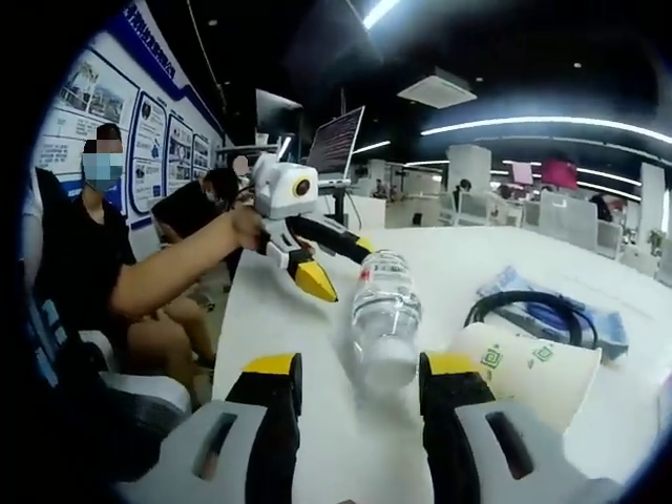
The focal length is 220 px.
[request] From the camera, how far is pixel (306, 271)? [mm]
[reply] The depth is 215 millimetres.
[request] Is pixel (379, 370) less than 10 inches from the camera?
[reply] Yes
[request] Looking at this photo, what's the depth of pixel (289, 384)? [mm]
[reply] Approximately 75 millimetres.
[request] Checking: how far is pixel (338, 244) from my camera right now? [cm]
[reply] Roughly 30.0 centimetres.
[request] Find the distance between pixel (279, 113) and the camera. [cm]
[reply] 129.8 centimetres, roughly.
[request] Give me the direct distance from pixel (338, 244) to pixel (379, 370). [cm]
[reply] They're about 20.6 centimetres apart.
